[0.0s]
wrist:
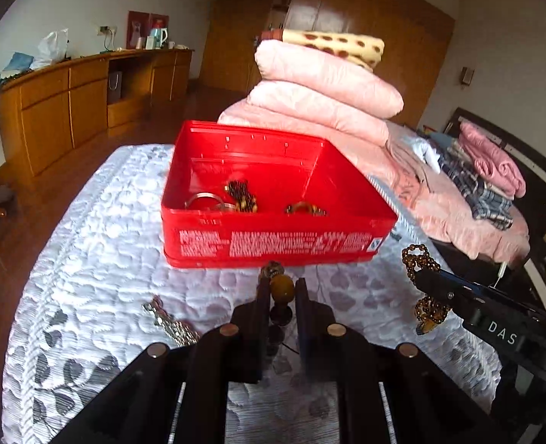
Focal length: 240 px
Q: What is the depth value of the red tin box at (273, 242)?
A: Approximately 21.2 cm.
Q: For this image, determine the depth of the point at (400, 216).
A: Approximately 38.9 cm.
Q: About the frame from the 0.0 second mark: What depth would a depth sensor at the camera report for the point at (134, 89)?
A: Approximately 169.7 cm.
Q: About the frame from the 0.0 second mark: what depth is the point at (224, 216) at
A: Approximately 18.0 cm.
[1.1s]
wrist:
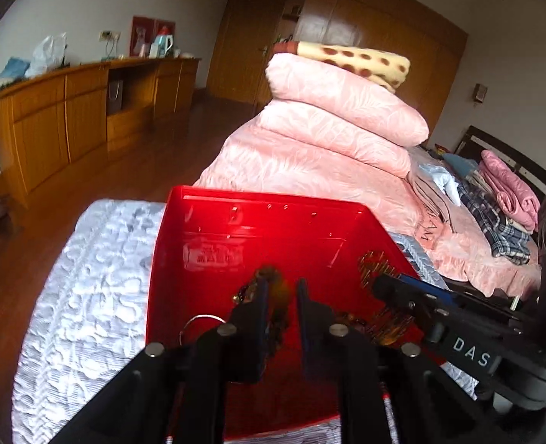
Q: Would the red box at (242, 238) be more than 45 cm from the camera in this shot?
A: Nope.
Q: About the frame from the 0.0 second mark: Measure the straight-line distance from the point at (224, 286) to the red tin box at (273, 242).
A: Approximately 6.2 cm.
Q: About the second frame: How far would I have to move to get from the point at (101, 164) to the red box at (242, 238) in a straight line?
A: Approximately 155.1 cm.
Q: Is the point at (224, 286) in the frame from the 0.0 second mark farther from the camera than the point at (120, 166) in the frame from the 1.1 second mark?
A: Nope.
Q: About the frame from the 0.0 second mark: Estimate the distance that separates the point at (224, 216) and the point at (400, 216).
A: Approximately 34.2 cm.
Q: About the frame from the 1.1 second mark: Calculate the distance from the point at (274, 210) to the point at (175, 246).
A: Approximately 12.4 cm.
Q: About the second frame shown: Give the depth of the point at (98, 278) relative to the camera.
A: Approximately 19.1 cm.
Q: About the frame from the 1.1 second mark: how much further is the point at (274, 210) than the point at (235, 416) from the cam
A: Approximately 15.3 cm.
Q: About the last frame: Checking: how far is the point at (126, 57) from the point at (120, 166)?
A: Approximately 119.8 cm.
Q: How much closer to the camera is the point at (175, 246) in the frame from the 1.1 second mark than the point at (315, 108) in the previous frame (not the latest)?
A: 65.5 cm.
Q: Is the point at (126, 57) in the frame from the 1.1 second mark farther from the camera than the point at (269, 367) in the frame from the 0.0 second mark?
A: Yep.
